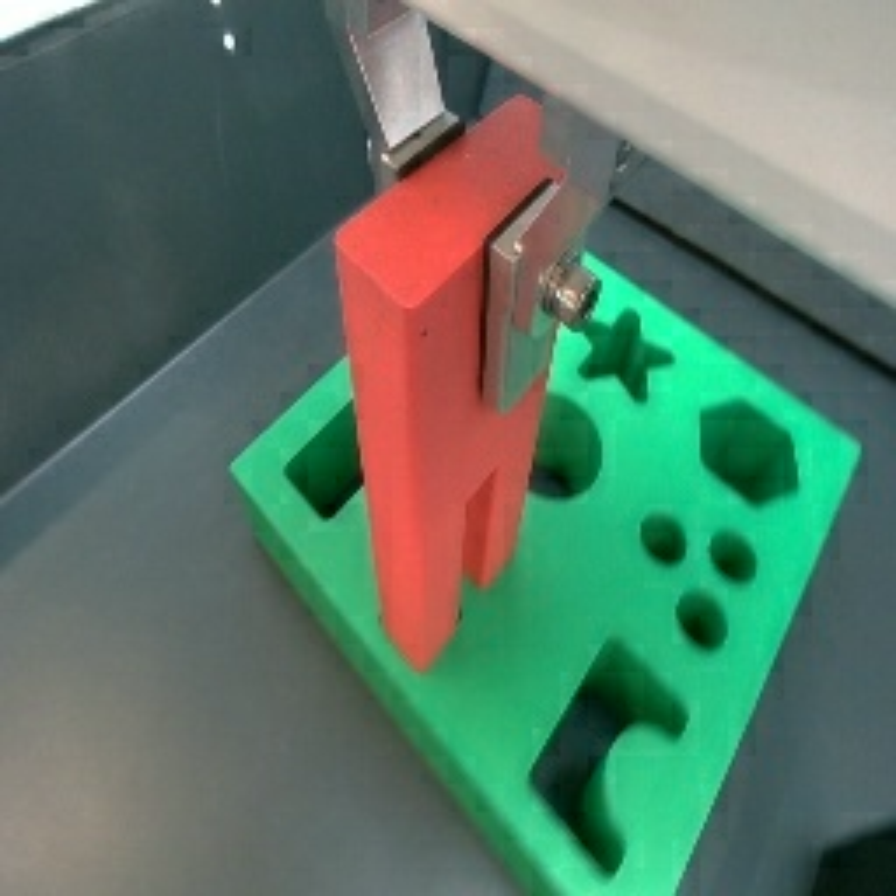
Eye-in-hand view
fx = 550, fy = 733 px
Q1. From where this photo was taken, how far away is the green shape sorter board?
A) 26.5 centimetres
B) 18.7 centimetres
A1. A

